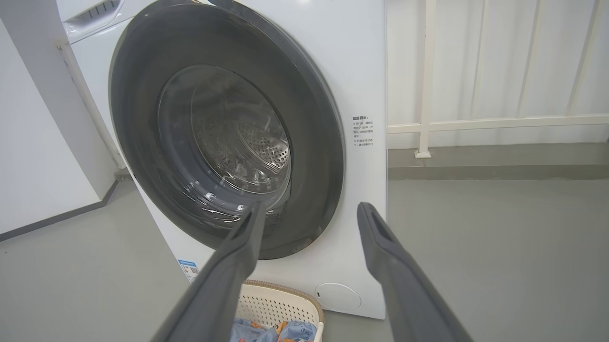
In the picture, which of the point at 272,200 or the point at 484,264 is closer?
the point at 272,200

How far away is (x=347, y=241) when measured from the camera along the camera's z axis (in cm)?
46.3

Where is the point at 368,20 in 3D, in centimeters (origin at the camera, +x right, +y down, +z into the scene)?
(8.1, -20.9, 28.4)

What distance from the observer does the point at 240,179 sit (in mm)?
528

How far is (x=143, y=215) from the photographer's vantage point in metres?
1.320

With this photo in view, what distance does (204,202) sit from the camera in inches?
21.03

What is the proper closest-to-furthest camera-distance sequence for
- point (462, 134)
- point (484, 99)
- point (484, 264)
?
point (484, 264) < point (484, 99) < point (462, 134)

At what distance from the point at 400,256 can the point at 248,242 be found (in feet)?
0.170

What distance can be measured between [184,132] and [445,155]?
118.4 cm

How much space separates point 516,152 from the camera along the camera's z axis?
3.538 ft

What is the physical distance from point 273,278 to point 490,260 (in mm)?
632

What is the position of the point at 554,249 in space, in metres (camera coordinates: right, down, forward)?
(0.745, 0.177, 0.658)

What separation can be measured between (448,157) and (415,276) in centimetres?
129.8

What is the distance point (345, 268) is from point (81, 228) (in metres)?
1.607

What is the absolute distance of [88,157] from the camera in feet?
5.011

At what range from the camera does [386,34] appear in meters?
0.291

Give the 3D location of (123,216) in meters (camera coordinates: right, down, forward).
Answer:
(-1.050, 0.157, 1.355)

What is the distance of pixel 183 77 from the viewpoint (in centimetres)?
42.0

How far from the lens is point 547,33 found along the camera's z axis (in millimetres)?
849

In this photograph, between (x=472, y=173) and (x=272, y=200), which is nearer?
(x=272, y=200)

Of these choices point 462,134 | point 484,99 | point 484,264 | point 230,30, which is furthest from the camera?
point 462,134

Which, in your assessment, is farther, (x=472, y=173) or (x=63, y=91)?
(x=63, y=91)

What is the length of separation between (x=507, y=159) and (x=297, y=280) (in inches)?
43.53
